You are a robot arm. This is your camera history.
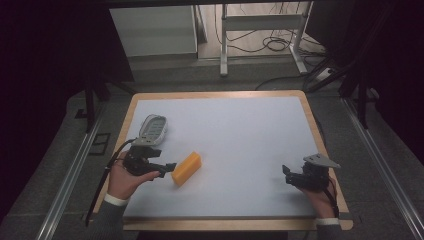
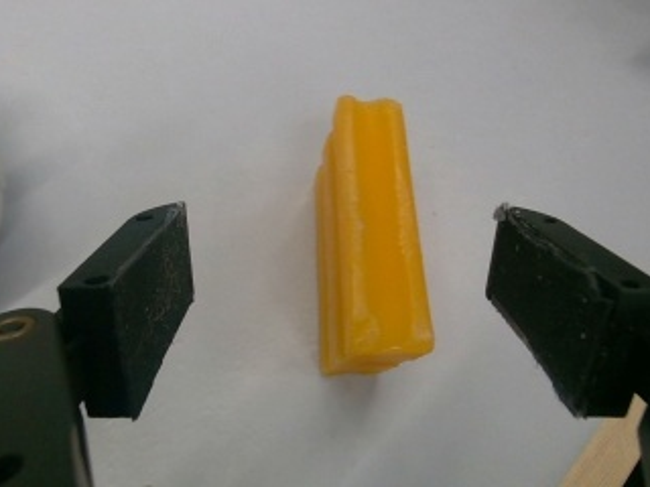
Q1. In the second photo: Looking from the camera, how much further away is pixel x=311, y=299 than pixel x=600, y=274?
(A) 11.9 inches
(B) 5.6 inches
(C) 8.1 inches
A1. B

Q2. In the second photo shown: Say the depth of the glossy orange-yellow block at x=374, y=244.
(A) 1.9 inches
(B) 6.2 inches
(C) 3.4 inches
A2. B

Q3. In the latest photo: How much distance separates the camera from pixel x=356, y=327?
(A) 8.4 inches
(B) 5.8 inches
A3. B

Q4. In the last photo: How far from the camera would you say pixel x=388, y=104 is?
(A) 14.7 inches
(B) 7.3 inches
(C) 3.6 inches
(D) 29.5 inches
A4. B

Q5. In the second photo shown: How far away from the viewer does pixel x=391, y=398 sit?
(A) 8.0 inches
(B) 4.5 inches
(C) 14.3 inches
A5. A

